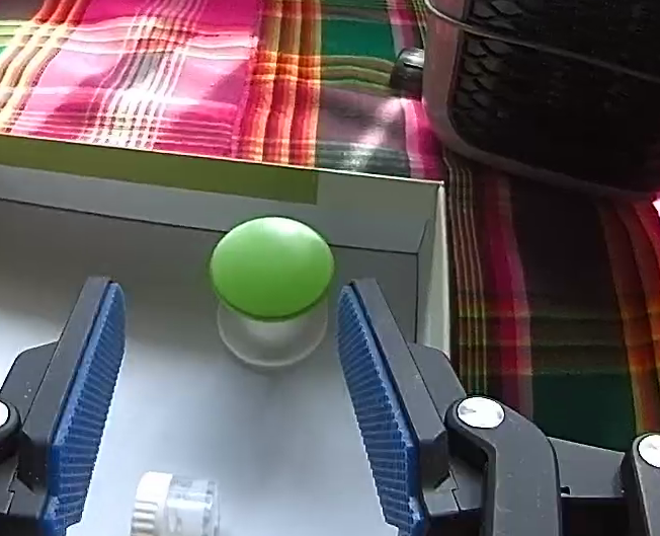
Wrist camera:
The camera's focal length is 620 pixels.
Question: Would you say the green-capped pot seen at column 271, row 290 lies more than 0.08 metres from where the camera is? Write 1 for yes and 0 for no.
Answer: 1

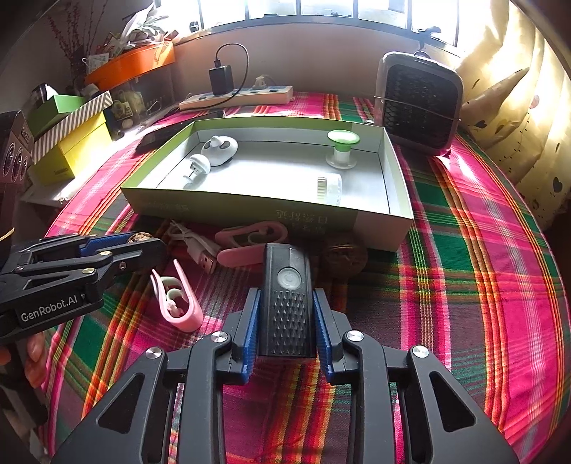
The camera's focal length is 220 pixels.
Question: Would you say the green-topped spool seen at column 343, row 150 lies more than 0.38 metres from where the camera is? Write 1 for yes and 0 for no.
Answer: 0

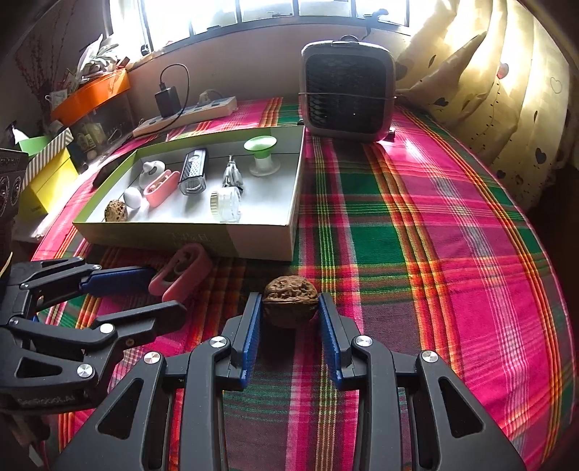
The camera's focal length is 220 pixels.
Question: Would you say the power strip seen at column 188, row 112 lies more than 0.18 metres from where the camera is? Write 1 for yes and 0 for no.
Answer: 1

